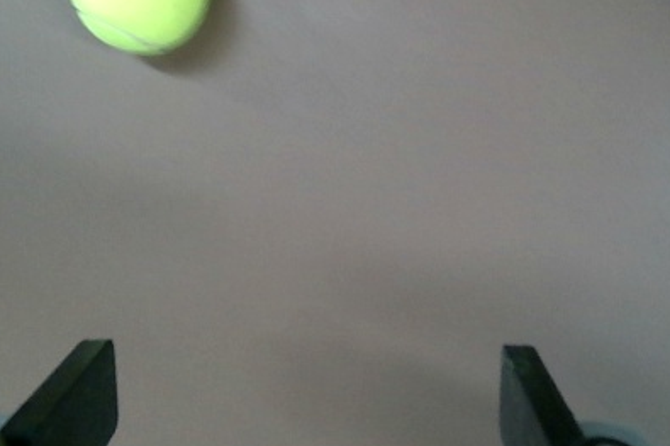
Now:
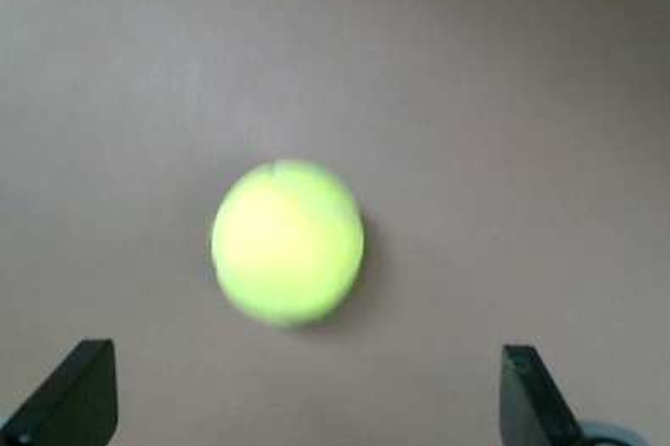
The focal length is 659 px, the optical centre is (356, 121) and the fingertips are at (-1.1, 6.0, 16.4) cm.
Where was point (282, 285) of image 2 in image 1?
[137, 24]
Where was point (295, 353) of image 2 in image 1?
[156, 83]
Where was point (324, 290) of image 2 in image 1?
[177, 28]
